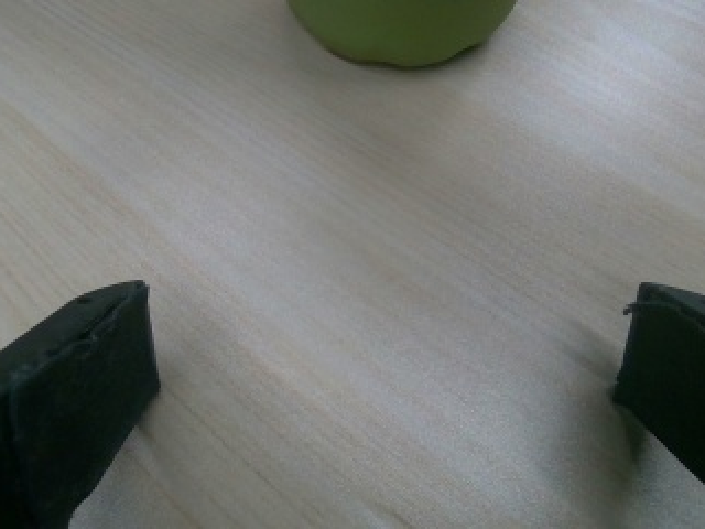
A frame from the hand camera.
- What is the true 3D distance from the point at (397,80) to the point at (406,292), in cm? Roughly is fine. Don't use digits.
- six centimetres
- Could you tell me how far apart the point at (333,69) and the point at (177,109) really are, in cm? Roughly is fine. Don't use digits.
- four centimetres
- Can you measure the point at (432,210) to the point at (435,62), in cm? Roughly is fine. Don't use digits.
- five centimetres
- Ranking the point at (595,457) and the point at (435,62) by distance from the camera, which comes out farther?
- the point at (435,62)
